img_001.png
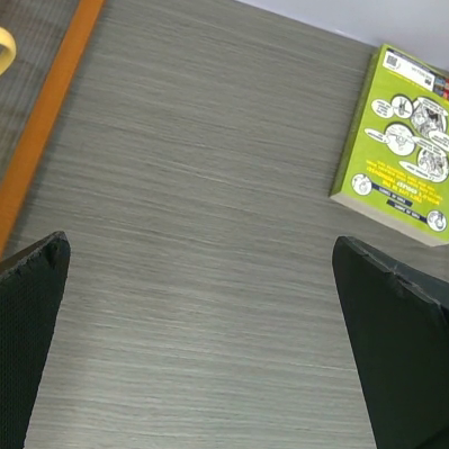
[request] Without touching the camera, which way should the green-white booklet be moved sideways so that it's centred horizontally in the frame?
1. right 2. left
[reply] 2
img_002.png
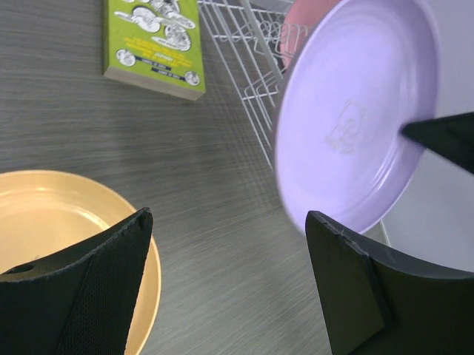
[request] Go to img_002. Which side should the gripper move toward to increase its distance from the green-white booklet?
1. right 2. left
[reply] 1
